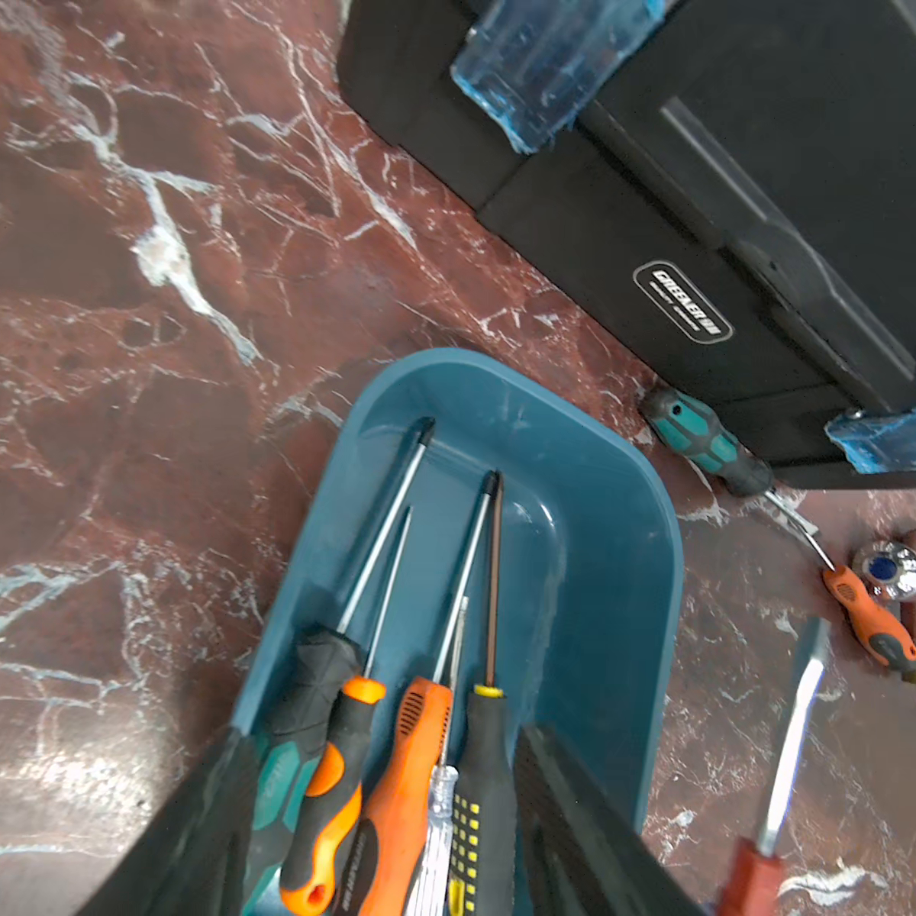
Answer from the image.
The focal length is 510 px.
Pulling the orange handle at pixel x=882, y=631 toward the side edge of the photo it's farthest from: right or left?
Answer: left
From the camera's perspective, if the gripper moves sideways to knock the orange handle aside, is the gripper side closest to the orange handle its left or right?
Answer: right
